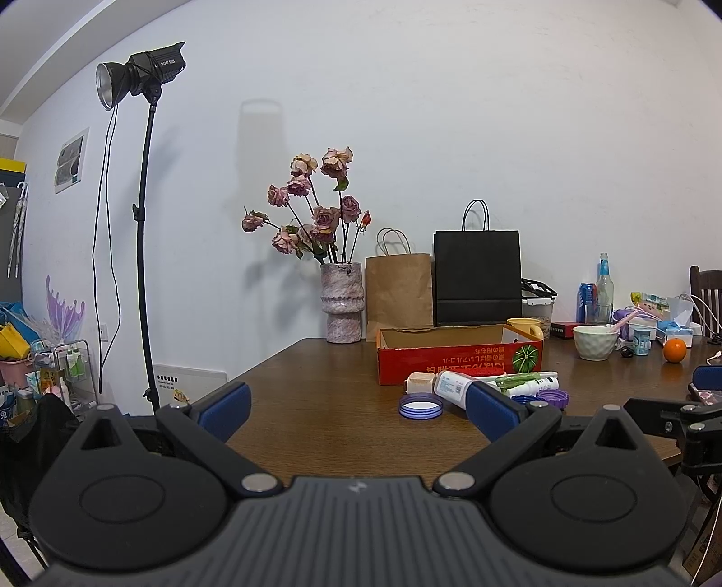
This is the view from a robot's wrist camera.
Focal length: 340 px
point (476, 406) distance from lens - 128 millimetres
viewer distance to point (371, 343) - 986 millimetres
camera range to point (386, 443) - 387 millimetres
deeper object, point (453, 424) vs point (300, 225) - point (300, 225)
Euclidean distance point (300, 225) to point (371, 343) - 447 millimetres
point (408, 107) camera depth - 1002 millimetres
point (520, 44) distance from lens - 889 millimetres
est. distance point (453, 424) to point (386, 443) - 102 millimetres
